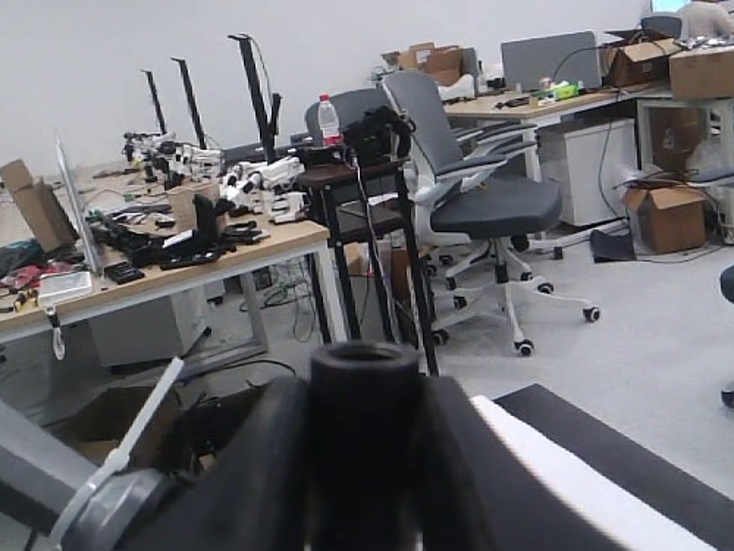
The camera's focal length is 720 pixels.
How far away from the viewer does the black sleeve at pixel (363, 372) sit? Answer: 11 cm
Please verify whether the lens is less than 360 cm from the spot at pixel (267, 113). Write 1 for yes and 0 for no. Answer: 1
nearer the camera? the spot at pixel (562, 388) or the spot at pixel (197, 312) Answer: The spot at pixel (562, 388)
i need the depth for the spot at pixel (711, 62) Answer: 322 cm
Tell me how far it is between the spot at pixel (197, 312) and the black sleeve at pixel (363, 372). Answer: 341 cm
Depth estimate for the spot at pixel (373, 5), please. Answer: 443 cm
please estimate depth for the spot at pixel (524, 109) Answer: 357 cm
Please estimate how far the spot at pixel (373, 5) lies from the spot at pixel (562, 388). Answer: 296 cm
